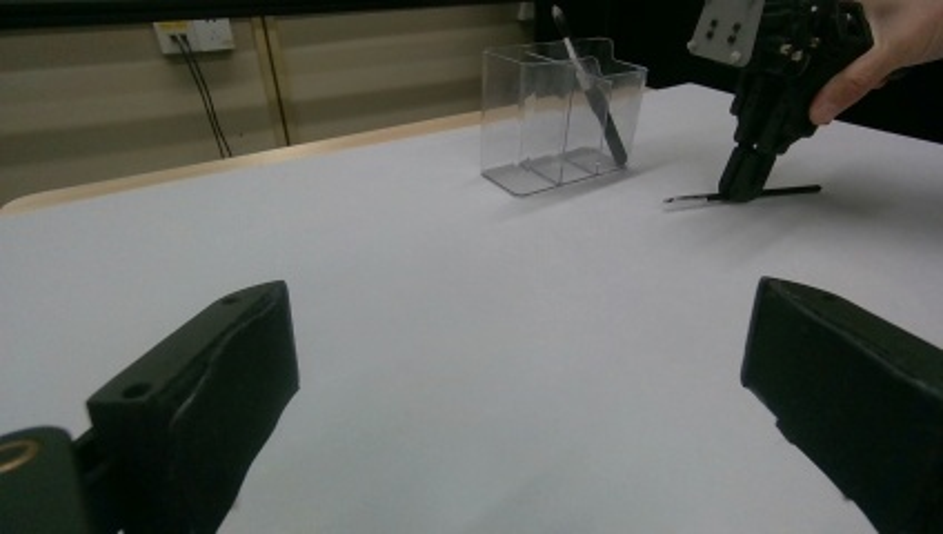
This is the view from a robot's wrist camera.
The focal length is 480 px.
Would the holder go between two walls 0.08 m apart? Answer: nope
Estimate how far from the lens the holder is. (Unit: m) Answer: 0.351 m
